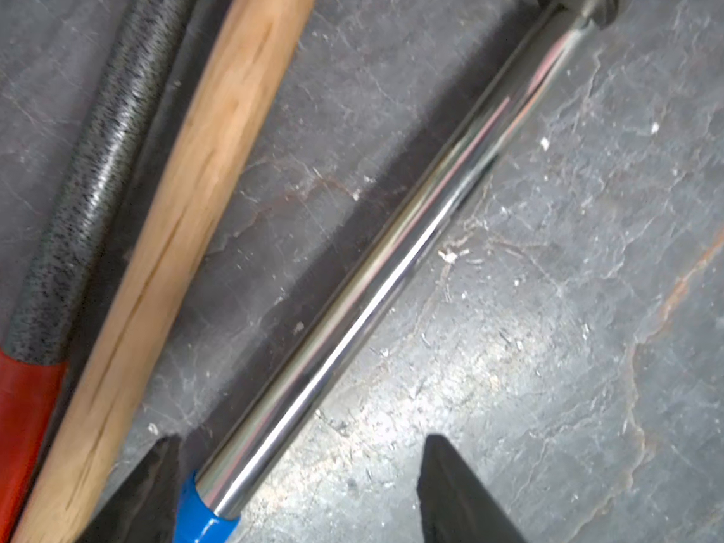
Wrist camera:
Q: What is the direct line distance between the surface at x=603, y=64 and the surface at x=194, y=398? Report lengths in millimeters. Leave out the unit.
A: 229
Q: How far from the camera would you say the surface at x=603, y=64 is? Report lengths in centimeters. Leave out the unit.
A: 20.5
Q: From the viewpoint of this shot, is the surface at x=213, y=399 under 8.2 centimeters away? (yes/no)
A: no
